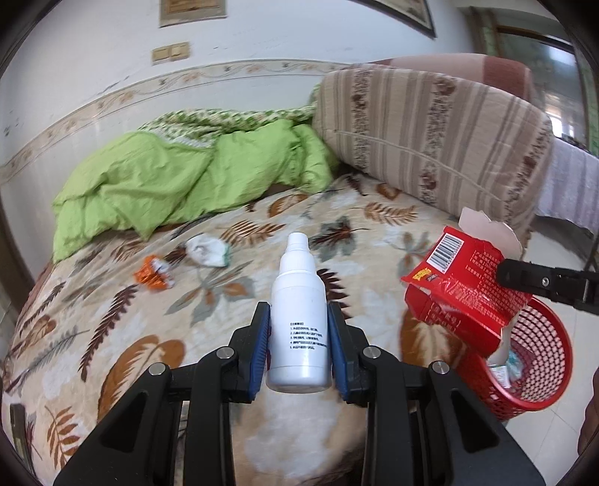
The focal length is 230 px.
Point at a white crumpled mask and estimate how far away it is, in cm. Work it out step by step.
Pixel: (208, 251)
Opposite edges: (202, 266), (212, 236)
Span in pixels = √((212 - 202)² + (266 - 236)²) = 32 px
Actual span ≈ 6.1 cm
Distance = focal length × actual span / span in pixels = 230 × 6.1 / 32 = 43.8 cm
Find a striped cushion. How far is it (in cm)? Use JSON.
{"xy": [431, 142], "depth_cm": 45.6}
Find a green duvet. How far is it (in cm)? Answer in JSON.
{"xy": [180, 183], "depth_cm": 59.8}
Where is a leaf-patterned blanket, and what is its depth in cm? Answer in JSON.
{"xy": [112, 337], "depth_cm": 26.5}
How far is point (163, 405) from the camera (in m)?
0.049
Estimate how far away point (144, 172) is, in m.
0.537
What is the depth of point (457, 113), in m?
0.358
